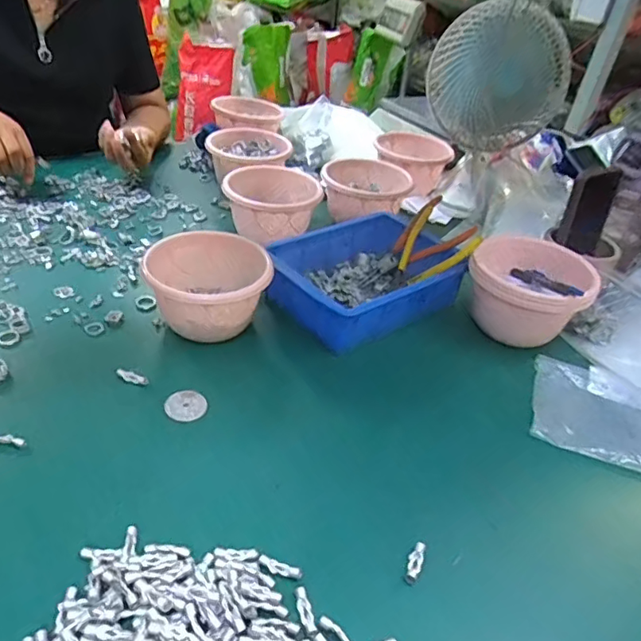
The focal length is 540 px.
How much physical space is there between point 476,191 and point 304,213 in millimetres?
371

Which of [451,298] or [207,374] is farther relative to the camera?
[451,298]

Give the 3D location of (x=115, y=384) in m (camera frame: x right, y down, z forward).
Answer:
(-0.222, 0.069, 0.573)

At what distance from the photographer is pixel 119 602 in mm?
378

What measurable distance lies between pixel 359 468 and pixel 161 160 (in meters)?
0.85

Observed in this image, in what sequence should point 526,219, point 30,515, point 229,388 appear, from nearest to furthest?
point 30,515, point 229,388, point 526,219

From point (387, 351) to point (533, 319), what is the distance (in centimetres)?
19.1

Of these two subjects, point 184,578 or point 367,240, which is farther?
point 367,240

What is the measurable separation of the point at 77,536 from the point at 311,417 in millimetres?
257

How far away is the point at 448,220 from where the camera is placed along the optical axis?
1008mm

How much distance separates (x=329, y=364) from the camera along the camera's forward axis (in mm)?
647

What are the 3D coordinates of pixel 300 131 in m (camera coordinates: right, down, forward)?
(-0.044, -0.399, 1.155)

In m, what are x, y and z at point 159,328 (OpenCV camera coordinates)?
(-0.201, 0.010, 0.665)

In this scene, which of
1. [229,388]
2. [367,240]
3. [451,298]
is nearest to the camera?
[229,388]

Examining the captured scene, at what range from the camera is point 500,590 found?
17.57 inches

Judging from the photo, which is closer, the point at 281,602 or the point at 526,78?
the point at 281,602

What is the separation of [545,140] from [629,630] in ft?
2.99

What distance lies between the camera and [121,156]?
2.906ft

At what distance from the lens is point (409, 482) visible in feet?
1.73

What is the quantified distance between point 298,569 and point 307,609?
3.2 centimetres

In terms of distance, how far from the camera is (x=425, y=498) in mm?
511

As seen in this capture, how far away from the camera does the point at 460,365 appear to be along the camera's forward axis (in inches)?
25.64

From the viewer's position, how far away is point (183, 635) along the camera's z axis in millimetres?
362
